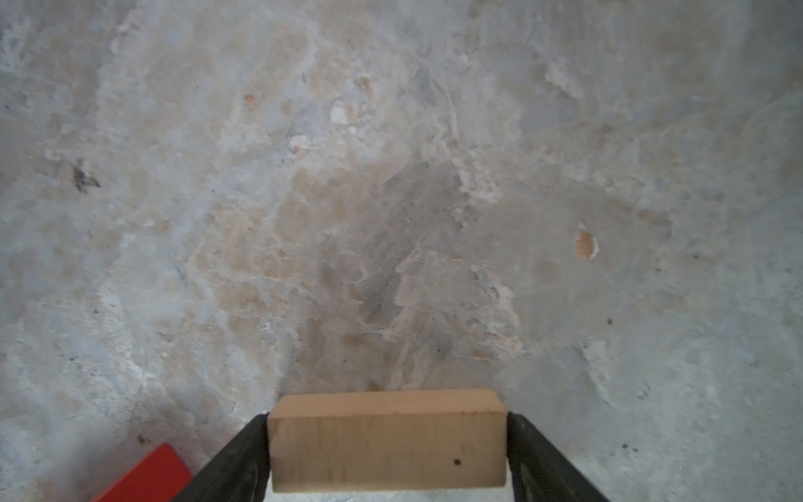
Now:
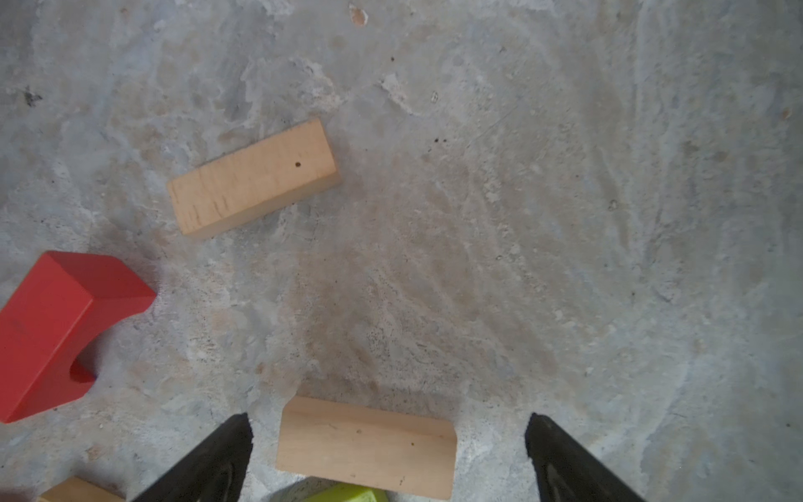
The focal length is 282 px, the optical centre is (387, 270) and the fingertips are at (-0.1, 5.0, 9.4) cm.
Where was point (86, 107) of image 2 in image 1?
[163, 224]
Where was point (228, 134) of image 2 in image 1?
[357, 339]
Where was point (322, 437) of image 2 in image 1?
out of view
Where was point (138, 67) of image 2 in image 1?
[252, 196]
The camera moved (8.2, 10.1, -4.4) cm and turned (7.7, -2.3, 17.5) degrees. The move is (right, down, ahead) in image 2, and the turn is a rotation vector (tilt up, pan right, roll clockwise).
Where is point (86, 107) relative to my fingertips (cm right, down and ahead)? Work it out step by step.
Same point in image 1: (163, 224)
Lens distortion: small
With the camera's turn undone = (163, 224) rotated by (-7.7, 2.3, -17.5) degrees = (182, 328)
Disparity in y = 328 - 107 = 221 px
Pixels from centre = 328 - 270 = 58 px
Depth = (focal length * move down - pixels from centre * move ahead) / disparity = (282 * 10.1 - 58 * (-4.4)) / 221 = (2848.2 - (-255.2)) / 221 = 3103.4 / 221 = 14.0 cm
Right of the camera ≈ -14.9 cm
Down from the camera ≈ -7.6 cm
From the fingertips = (right, down, depth) - fingertips = (-14.9, -7.6, 14.0) - (-0.1, 5.0, 9.4) = (-14.8, -12.6, 4.6) cm
Is that point where the fingertips would close? no
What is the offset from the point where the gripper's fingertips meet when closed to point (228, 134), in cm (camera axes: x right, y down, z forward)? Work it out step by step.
Same point in image 1: (357, 339)
Lens distortion: small
With the camera's turn undone = (357, 339) rotated by (-7.7, 2.3, -17.5) degrees = (396, 384)
Disparity in y = 384 - 134 = 250 px
Pixels from centre = 384 - 270 = 114 px
Depth = (focal length * move down - pixels from centre * move ahead) / disparity = (282 * 10.1 - 114 * (-4.4)) / 250 = (2848.2 - (-501.6)) / 250 = 3349.8 / 250 = 13.4 cm
Right of the camera ≈ -7.6 cm
Down from the camera ≈ -6.1 cm
From the fingertips = (right, down, depth) - fingertips = (-7.6, -6.1, 13.4) - (-0.1, 5.0, 9.4) = (-7.5, -11.1, 4.0) cm
Is that point where the fingertips would close? no
